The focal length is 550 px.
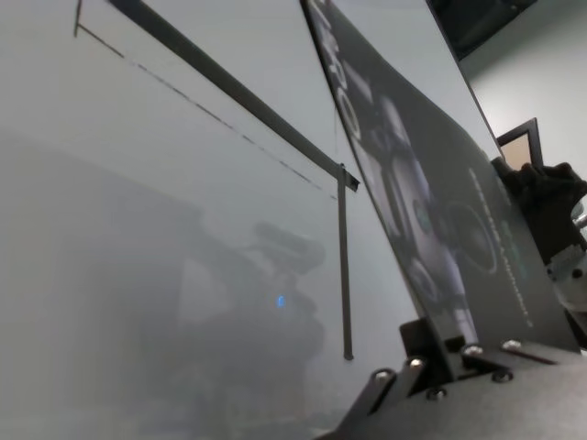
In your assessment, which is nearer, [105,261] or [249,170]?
[105,261]

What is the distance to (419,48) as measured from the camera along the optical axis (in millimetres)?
829

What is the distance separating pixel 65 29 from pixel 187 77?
0.081 meters

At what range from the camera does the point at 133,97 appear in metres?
0.280

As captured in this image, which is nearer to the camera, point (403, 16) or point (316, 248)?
point (316, 248)

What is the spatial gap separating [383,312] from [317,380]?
15.9 centimetres

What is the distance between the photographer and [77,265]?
0.239 m

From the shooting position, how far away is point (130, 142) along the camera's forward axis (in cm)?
27.5

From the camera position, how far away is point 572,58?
2.357 m

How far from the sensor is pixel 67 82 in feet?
0.809

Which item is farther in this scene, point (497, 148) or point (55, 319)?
point (497, 148)

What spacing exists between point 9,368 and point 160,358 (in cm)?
7.8

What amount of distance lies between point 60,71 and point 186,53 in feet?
0.290

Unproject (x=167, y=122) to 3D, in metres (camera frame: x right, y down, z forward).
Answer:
(-0.072, -0.059, 0.300)

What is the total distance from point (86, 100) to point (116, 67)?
28 millimetres

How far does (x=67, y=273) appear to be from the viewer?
0.769 feet

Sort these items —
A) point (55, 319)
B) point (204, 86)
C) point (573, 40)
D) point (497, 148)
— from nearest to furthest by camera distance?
1. point (55, 319)
2. point (204, 86)
3. point (497, 148)
4. point (573, 40)

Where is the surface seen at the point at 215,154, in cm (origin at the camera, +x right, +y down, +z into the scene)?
(-5.2, -4.6, 33.3)

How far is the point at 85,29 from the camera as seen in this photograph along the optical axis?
257 mm

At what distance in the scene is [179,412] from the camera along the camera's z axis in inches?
10.91

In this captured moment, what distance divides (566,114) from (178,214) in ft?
7.898

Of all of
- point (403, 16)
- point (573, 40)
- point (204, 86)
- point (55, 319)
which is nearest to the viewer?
point (55, 319)

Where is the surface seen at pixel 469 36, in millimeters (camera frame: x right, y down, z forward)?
(846, -977, 2789)
